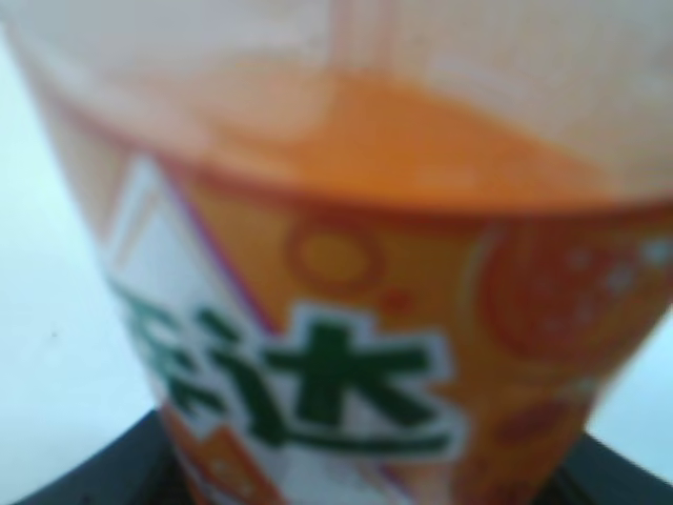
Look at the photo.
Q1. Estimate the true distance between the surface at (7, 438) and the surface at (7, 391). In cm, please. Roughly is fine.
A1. They're about 2 centimeters apart.

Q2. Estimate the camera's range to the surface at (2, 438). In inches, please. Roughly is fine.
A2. I'd estimate 7 inches.

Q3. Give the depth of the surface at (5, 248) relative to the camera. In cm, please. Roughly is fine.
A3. Roughly 24 centimeters.

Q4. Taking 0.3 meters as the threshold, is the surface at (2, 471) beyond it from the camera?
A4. No.

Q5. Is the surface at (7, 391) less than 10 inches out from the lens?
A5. Yes.

